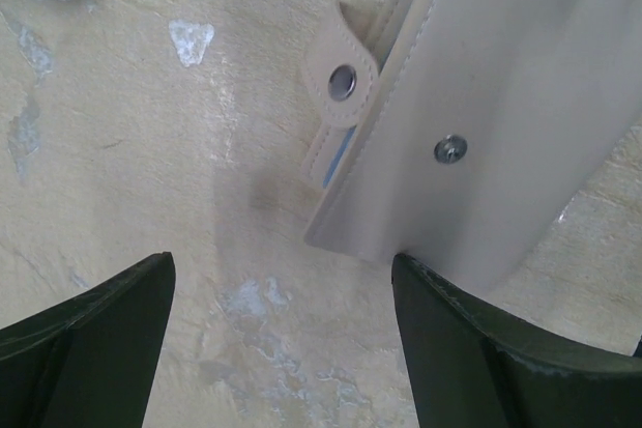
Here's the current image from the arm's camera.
How much reach is still needed along the approach axis to get level with the card holder at (525, 47) in centimeters? Answer in JSON.
Answer: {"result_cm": 1.6}
Does the card holder at (525, 47) appear on the left or right relative to the tool tip? Answer in JSON.
Answer: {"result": "right"}
